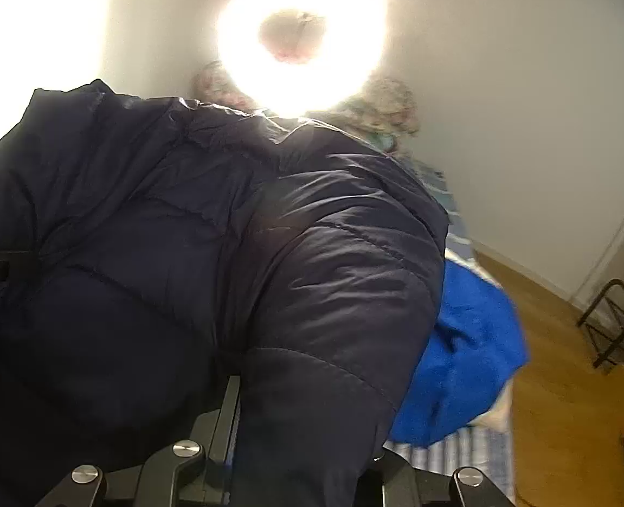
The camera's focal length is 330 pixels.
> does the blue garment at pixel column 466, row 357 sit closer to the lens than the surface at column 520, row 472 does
yes
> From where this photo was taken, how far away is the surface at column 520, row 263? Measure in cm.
160.4 centimetres
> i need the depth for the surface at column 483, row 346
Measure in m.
0.312 metres
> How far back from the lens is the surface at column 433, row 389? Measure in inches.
10.5 inches
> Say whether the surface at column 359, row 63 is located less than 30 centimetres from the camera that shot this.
no
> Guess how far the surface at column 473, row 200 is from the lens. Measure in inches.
59.5 inches
